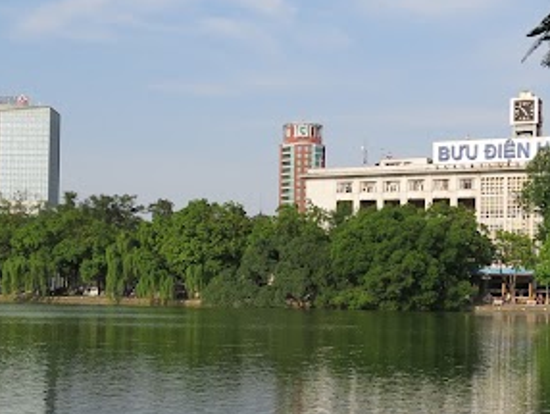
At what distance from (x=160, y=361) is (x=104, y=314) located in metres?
40.8

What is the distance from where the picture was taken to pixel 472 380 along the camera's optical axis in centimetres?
2978

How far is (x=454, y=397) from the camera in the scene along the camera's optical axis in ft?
83.5

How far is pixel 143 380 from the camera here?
27.7 meters

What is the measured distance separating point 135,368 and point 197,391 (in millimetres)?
5918

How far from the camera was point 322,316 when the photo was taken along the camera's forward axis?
244 ft

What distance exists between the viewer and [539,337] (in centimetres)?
5274

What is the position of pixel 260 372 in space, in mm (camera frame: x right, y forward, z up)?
(-381, 30601, -4378)

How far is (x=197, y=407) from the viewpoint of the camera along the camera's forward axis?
73.8ft

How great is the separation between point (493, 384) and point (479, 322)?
142 ft

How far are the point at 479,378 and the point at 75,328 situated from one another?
27.7 meters

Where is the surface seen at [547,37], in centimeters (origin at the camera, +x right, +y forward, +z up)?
(178, 773, 110)

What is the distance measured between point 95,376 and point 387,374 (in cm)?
773

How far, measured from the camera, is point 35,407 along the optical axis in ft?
72.0

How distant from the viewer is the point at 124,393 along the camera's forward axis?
24644 millimetres

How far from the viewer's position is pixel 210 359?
35.0m

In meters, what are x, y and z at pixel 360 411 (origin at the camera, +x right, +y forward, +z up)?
(1.66, 22.39, -3.95)
